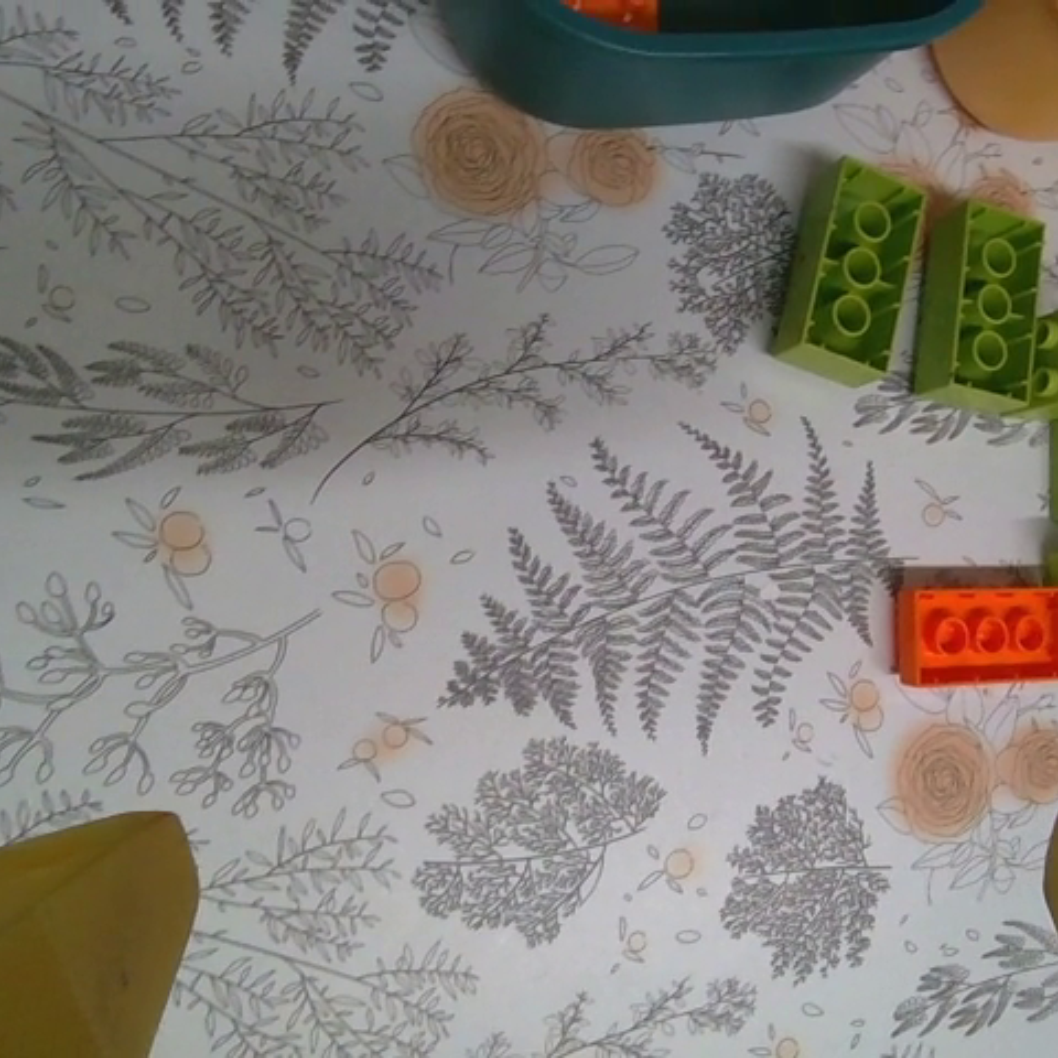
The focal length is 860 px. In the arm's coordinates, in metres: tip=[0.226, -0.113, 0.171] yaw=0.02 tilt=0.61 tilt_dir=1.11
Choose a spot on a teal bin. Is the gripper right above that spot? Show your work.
Teal bin: at (735, 60)
Spot straight below the gripper: (444, 697)
Offset right in the image ≈ 0.062 m
Offset up in the image ≈ 0.160 m
Image right, in the arm's axes = (cos(yaw), sin(yaw)) = (cos(0.02), sin(0.02)) = (1.000, 0.020)
Image up, in the arm's axes = (-sin(yaw), cos(yaw)) = (-0.020, 1.000)
Move = offset right · image right + offset up · image up = 0.062 · (1.000, 0.020) + 0.160 · (-0.020, 1.000) = (0.059, 0.161) m
Goal = tip + move = (0.226, -0.113) + (0.059, 0.161) = (0.285, 0.048) m
Distance to move = √(0.059² + 0.161²) = 0.171 m
Lined up (within 0.02 m)? 0.171 ≥ 0.02, so no
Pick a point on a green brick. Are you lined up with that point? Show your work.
Green brick: at (862, 221)
Spot straight below the gripper: (444, 697)
Offset right in the image ≈ 0.131 m
Offset up in the image ≈ 0.148 m
Image right, in the arm's axes = (cos(yaw), sin(yaw)) = (cos(0.02), sin(0.02)) = (1.000, 0.020)
Image up, in the arm's axes = (-sin(yaw), cos(yaw)) = (-0.020, 1.000)
Move = offset right · image right + offset up · image up = 0.131 · (1.000, 0.020) + 0.148 · (-0.020, 1.000) = (0.128, 0.151) m
Goal = tip + move = (0.226, -0.113) + (0.128, 0.151) = (0.354, 0.038) m
Distance to move = √(0.128² + 0.151²) = 0.198 m
Lined up (within 0.02 m)? 0.198 ≥ 0.02, so no
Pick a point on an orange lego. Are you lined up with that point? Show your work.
Orange lego: at (959, 638)
Spot straight below the gripper: (444, 697)
Offset right in the image ≈ 0.167 m
Offset up in the image ≈ 0.014 m
Image right, in the arm's axes = (cos(yaw), sin(yaw)) = (cos(0.02), sin(0.02)) = (1.000, 0.020)
Image up, in the arm's axes = (-sin(yaw), cos(yaw)) = (-0.020, 1.000)
Move = offset right · image right + offset up · image up = 0.167 · (1.000, 0.020) + 0.014 · (-0.020, 1.000) = (0.167, 0.017) m
Goal = tip + move = (0.226, -0.113) + (0.167, 0.017) = (0.393, -0.096) m
Distance to move = √(0.167² + 0.017²) = 0.168 m
Lined up (within 0.02 m)? 0.168 ≥ 0.02, so no
